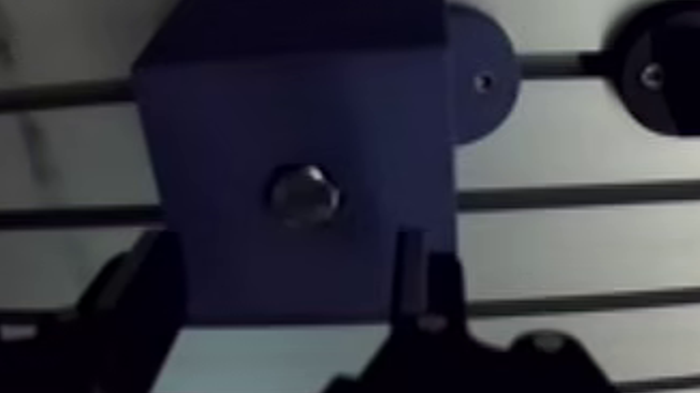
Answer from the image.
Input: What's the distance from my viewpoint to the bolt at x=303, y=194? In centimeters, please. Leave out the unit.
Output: 19.8
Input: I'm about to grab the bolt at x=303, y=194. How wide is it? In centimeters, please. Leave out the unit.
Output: 1.7
